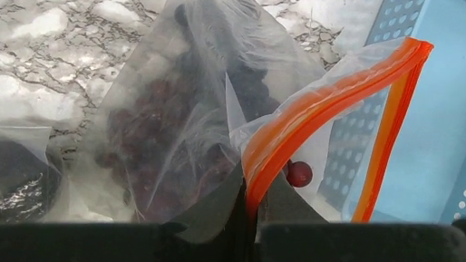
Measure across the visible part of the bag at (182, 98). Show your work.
Actual span ≈ 23.1 cm
Opposite edges: (85, 202), (264, 12)
Span in the image = √((264 - 85)² + (202 - 12)²) = 261 px
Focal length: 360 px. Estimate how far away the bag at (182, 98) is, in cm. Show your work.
Depth = focal length · actual span / span in the image = 360 · 23.1 / 261 = 31.9 cm
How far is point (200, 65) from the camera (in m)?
0.32
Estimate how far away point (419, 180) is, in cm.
41.9
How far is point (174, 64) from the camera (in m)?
0.31
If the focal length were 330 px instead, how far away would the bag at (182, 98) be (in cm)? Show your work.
Depth = focal length · actual span / span in the image = 330 · 23.1 / 261 = 29.2 cm
